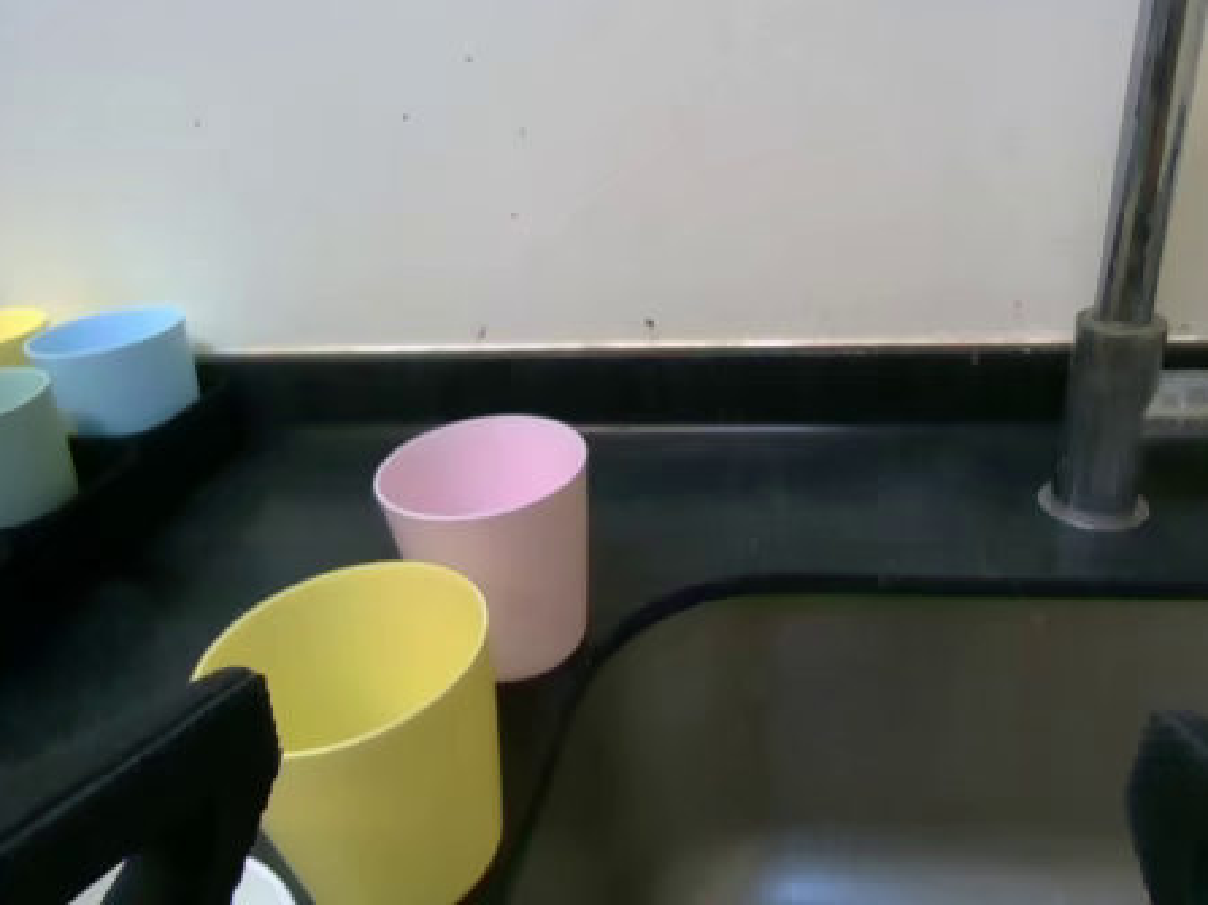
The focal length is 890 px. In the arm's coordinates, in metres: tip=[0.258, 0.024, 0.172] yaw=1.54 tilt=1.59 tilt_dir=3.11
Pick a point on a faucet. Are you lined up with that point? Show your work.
Faucet: at (1133, 285)
Going straight down, the gripper lands: below the image
Offset right in the image ≈ 0.168 m
Offset up in the image ≈ 0.281 m
Image right, in the arm's axes = (cos(yaw), sin(yaw)) = (cos(1.54), sin(1.54)) = (0.031, 1.000)
Image up, in the arm's axes = (-sin(yaw), cos(yaw)) = (-1.000, 0.031)
Move = offset right · image right + offset up · image up = 0.168 · (0.031, 1.000) + 0.281 · (-1.000, 0.031) = (-0.276, 0.177) m
Target = tip + move = (0.258, 0.024) + (-0.276, 0.177) = (-0.018, 0.201) m
Distance to move = √((-0.276)² + 0.177²) = 0.328 m
Lined up (within 0.02 m)? 0.328 ≥ 0.02, so no
